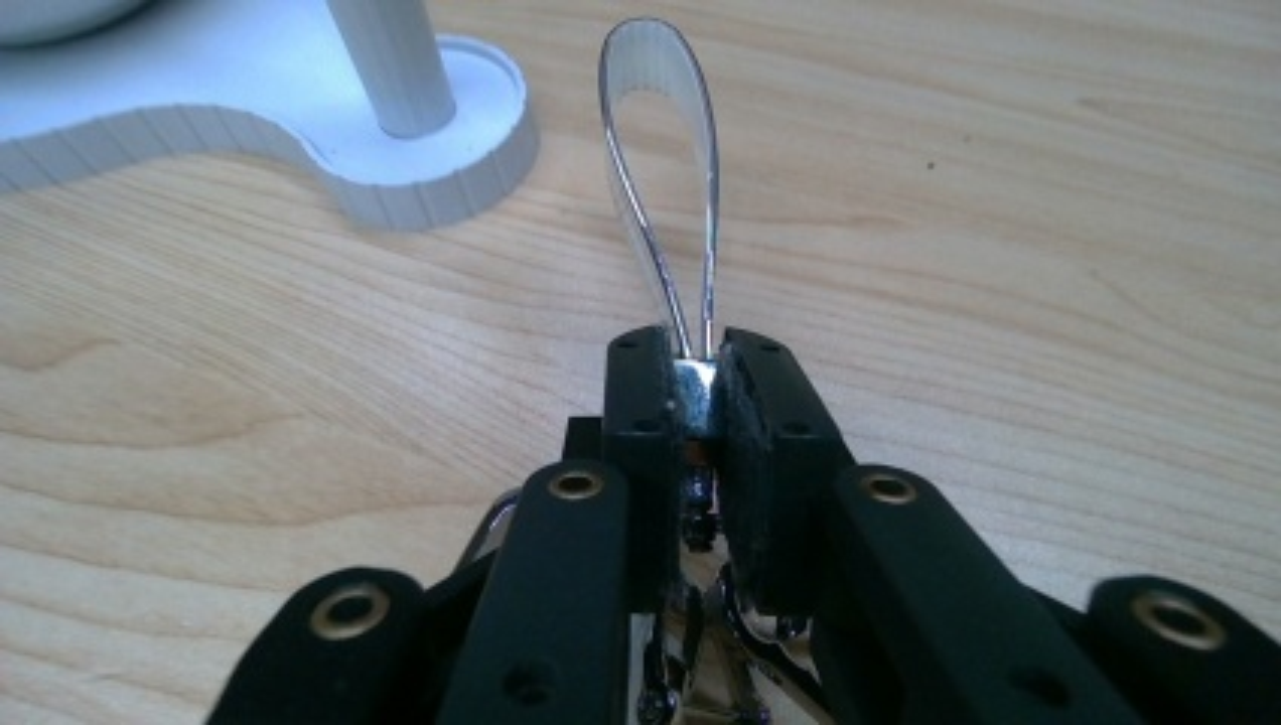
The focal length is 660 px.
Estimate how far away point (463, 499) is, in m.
0.13
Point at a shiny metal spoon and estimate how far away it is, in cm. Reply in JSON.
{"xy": [660, 143], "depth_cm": 17.9}
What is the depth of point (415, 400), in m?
0.14
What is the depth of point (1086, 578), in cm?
11.8
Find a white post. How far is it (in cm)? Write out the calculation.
Location: (391, 58)
Endpoints: (362, 74), (438, 44)
Span in the image = √((438 - 362)² + (74 - 44)²) = 82 px
Physical span ≈ 1.9 cm
Depth = focal length · physical span / span in the image = 660 · 1.9 / 82 = 15.3 cm
